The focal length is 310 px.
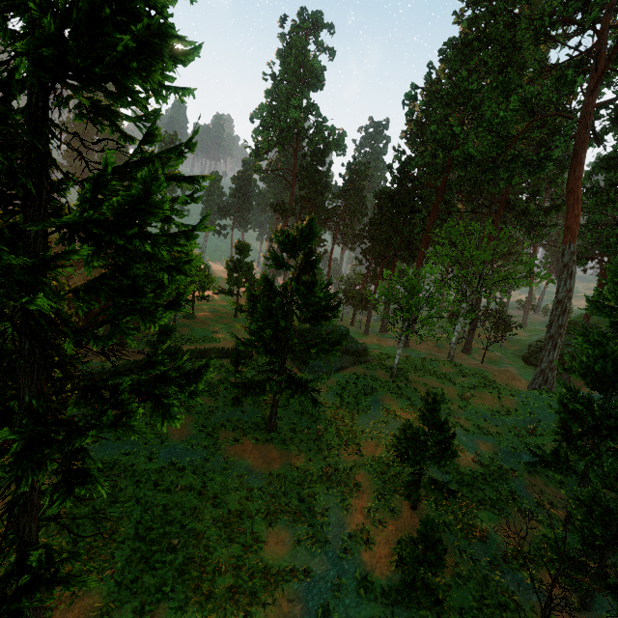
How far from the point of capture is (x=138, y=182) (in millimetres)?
5254

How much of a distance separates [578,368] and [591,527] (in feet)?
30.8

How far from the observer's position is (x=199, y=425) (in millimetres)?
20062

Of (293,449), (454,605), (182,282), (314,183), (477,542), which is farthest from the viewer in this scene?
(314,183)

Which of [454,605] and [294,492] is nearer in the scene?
[454,605]

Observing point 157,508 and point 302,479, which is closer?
point 157,508

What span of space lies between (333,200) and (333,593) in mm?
62060

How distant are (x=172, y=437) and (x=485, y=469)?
19.0 m

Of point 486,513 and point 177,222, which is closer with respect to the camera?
point 177,222

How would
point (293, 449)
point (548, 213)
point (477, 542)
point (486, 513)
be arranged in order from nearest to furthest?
point (477, 542)
point (486, 513)
point (293, 449)
point (548, 213)

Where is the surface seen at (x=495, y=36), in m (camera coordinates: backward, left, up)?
(-29.56, -17.88, 26.10)

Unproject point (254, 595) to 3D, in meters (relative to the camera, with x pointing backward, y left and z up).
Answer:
(-11.90, 2.10, -11.02)

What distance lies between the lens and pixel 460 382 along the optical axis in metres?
29.0

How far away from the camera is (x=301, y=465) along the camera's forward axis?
1845 centimetres

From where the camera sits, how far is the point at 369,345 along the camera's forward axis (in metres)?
40.8

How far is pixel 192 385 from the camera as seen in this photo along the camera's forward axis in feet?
26.8

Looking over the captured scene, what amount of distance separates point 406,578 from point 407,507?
14.7 ft

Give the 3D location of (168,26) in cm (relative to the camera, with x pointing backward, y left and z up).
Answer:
(-542, 246, 495)

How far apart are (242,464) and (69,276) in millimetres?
38275

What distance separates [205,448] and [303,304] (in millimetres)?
10346

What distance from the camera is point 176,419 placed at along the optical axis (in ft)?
25.4

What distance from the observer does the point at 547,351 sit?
91.6 feet

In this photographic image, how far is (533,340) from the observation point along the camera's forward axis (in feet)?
161
